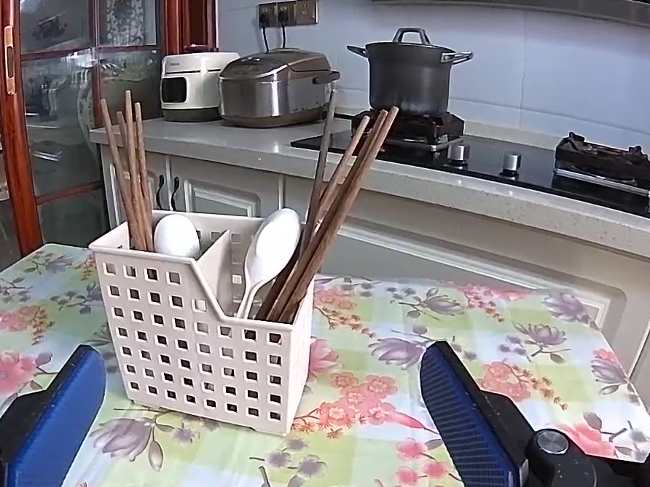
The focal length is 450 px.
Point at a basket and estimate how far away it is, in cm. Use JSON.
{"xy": [189, 358], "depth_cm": 31.2}
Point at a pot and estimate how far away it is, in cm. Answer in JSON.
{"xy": [408, 73], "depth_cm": 87.9}
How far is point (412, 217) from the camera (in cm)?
74.3
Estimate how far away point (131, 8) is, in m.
1.53
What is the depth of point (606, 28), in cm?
80.0
